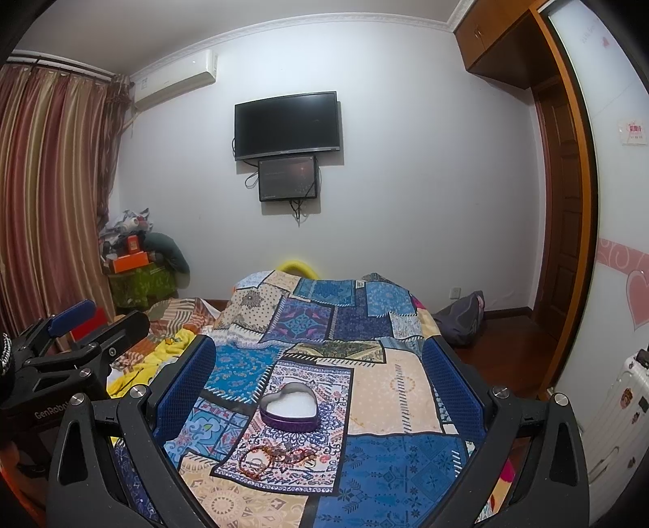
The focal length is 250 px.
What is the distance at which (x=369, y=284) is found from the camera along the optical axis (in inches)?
40.63

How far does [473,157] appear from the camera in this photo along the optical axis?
1425 mm

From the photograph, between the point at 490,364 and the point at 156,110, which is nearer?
the point at 490,364

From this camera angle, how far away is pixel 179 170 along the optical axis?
169.4cm

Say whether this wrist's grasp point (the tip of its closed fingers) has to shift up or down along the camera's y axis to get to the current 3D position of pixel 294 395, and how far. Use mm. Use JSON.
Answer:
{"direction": "down", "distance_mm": 192}

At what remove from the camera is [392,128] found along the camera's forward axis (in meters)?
1.462

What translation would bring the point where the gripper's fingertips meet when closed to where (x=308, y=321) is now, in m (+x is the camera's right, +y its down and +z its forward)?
(-0.026, 0.142, 0.708)

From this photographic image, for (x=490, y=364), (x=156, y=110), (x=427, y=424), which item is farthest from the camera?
(x=156, y=110)

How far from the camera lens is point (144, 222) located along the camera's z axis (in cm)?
163.4

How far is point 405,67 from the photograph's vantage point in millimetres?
1312

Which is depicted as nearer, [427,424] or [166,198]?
[427,424]

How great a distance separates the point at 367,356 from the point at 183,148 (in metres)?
1.989

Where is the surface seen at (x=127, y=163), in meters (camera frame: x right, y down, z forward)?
(-1.785, -0.987, 1.717)

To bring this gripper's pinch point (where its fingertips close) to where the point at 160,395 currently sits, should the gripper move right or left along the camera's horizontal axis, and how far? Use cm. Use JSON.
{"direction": "left", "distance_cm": 5.3}

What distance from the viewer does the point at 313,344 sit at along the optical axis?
701mm

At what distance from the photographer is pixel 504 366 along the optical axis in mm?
1165

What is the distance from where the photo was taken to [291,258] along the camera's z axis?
1773 mm

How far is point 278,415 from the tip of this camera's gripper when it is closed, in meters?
0.289

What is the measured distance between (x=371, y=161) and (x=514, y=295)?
163.5cm

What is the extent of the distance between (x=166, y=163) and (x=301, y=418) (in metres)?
2.128

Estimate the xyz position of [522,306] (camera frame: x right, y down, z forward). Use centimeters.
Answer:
(184.4, 34.2, 165.8)

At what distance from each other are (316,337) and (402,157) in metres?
1.350

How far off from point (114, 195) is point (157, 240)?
908 mm

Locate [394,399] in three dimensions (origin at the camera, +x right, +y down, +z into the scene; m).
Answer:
(0.148, 0.248, 0.416)

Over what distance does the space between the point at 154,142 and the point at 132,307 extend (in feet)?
4.591

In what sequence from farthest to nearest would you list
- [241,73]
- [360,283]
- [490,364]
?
[241,73] > [490,364] > [360,283]

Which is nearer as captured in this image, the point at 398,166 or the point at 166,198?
the point at 398,166
